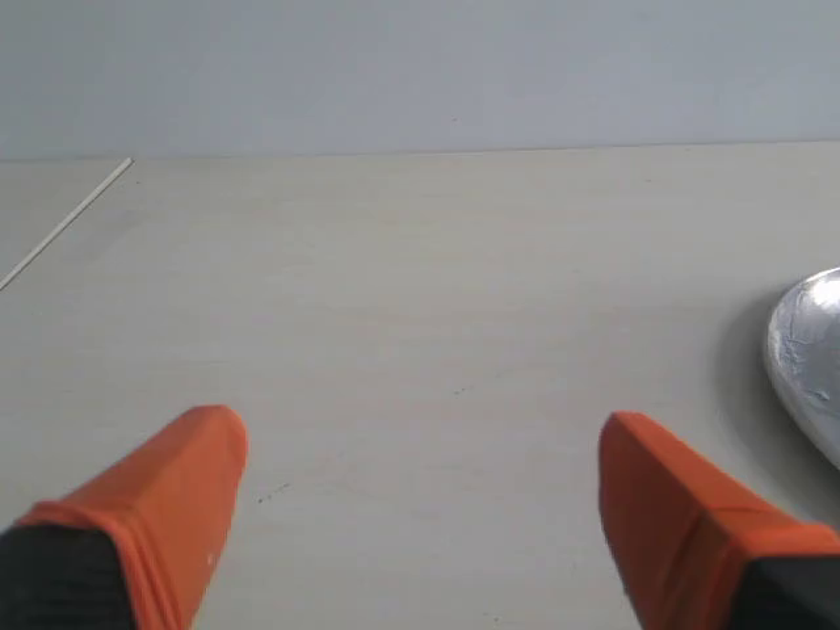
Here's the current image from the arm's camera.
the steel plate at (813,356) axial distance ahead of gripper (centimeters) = 22.9
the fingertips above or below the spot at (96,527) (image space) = above
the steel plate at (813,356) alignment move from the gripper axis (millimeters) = right: 220 / down: 94
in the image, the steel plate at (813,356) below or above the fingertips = above
